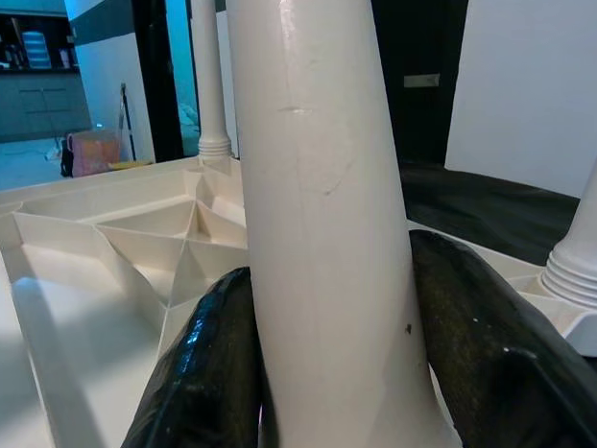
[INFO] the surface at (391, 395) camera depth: 74 mm.
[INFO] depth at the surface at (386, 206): 76 mm.
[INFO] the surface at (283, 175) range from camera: 73 mm.
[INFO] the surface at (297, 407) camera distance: 74 mm.
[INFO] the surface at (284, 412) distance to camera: 75 mm.
